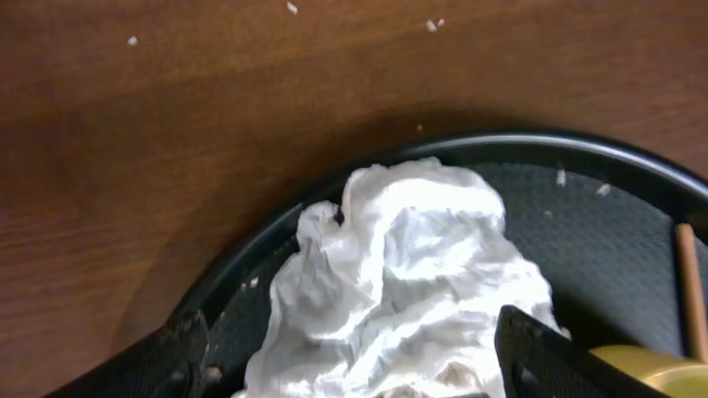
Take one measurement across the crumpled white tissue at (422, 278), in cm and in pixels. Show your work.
Actual size ≈ 11.6 cm
Endpoints: (273, 278), (543, 278)
Size in the image = 543 - 273 = 270 px
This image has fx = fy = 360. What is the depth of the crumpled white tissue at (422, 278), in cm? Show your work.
Depth = focal length * actual size / size in the image = 360 * 11.6 / 270 = 15.5 cm
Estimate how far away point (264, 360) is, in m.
0.150
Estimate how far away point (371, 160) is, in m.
0.163
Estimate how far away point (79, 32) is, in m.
0.177
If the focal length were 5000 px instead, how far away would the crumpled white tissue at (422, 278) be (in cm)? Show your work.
Depth = focal length * actual size / size in the image = 5000 * 11.6 / 270 = 214.8 cm
